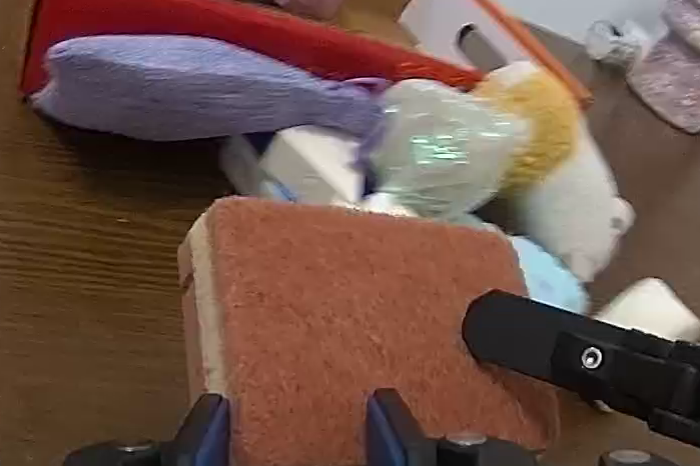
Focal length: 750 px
Q1. From end to end, how long is the lilac towel at x=141, y=85? A rough figure will do. Spell it out.
A1. One hundred twenty-five millimetres.

Q2. The lilac towel at x=141, y=85 — how wide is it in reality? A rough figure will do. Spell it out.
A2. Thirty-nine millimetres.

